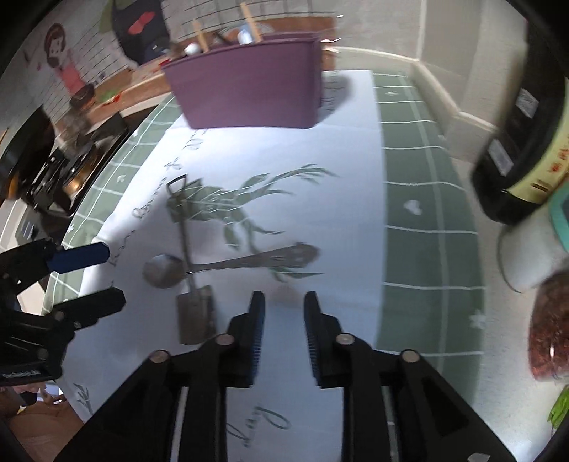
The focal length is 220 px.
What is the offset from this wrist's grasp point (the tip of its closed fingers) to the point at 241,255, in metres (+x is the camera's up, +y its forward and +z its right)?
(0.026, 0.035, -0.033)

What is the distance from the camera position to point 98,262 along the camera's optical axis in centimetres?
13.3

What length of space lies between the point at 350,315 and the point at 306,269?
0.145 feet

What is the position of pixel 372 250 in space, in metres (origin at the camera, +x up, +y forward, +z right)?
(-0.006, 0.152, 0.066)

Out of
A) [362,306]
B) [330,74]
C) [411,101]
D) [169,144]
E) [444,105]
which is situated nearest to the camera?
[362,306]

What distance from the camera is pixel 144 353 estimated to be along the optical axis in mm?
134

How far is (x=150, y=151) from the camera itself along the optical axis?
0.839ft

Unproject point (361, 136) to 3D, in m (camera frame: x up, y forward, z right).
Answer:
(0.113, 0.207, 0.084)

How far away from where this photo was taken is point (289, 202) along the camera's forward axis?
181 millimetres

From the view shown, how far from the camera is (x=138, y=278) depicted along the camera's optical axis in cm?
16.6

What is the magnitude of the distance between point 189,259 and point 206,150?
0.460 ft

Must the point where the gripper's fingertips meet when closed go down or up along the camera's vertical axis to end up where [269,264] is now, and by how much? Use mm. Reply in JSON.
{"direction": "up", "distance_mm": 19}

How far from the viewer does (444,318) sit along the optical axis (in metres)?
0.111

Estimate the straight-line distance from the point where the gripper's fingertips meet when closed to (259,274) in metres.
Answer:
0.034

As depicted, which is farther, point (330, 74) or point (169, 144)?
point (330, 74)

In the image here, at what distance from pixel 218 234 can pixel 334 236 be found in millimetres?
93

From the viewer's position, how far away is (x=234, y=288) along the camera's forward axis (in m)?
0.152

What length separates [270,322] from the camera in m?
0.138

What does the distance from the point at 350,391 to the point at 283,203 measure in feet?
0.494

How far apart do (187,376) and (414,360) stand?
8.4 cm

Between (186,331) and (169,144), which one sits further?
(169,144)

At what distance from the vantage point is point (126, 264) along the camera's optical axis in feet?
0.570

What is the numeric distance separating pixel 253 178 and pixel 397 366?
7.33 inches

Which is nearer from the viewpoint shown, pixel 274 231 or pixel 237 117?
pixel 274 231

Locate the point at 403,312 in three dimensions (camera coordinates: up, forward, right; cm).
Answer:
(-4.8, 12.5, 8.0)

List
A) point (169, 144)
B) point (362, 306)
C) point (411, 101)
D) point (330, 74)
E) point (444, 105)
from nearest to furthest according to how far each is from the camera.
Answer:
point (362, 306), point (444, 105), point (411, 101), point (169, 144), point (330, 74)

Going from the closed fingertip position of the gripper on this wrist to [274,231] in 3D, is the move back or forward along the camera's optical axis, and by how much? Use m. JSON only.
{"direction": "forward", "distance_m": 0.041}
